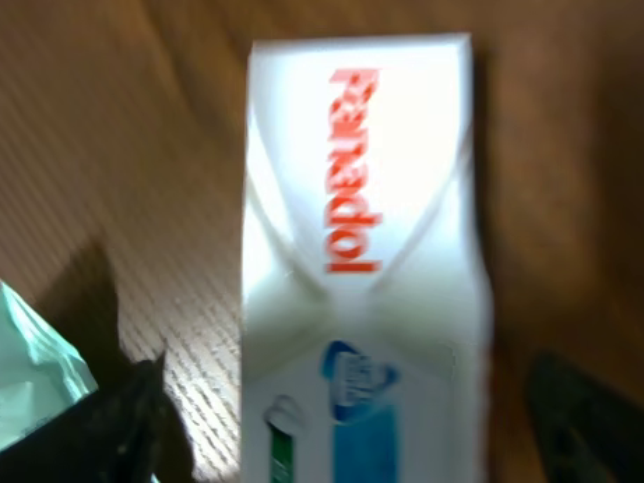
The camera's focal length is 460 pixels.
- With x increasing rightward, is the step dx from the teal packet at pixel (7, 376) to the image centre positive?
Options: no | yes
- yes
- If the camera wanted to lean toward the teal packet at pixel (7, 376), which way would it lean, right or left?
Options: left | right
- left
